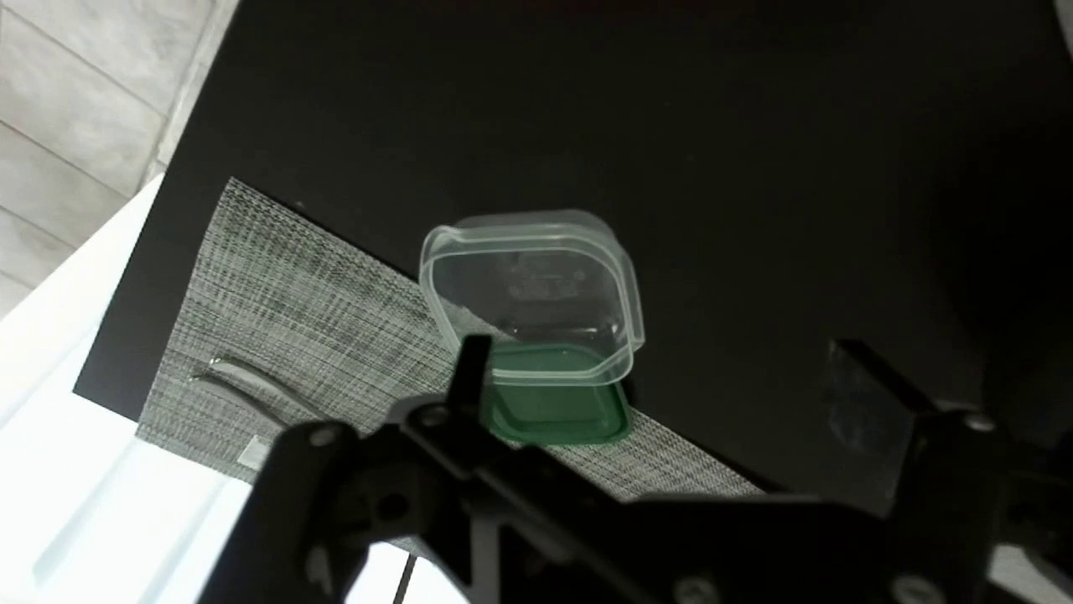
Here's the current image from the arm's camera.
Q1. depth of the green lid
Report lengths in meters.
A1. Roughly 0.366 m from the viewpoint.

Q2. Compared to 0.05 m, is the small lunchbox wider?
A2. Yes

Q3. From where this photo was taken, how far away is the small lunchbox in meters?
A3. 0.292 m.

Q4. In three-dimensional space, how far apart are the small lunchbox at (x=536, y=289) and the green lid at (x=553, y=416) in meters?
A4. Somewhere around 0.105 m.

